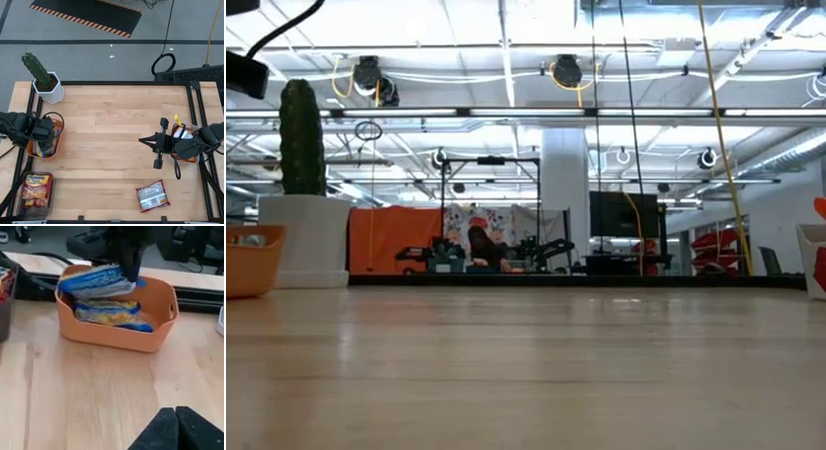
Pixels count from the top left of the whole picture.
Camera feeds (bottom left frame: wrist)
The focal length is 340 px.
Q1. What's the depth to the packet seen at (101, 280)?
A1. 0.563 metres.

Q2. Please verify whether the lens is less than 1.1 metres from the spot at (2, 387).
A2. Yes.

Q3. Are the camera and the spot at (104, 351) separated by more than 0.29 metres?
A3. Yes.

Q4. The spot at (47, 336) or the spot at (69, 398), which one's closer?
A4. The spot at (69, 398).

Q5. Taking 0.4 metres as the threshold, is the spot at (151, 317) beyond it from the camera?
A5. Yes.

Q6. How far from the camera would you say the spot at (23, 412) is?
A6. 0.448 metres.

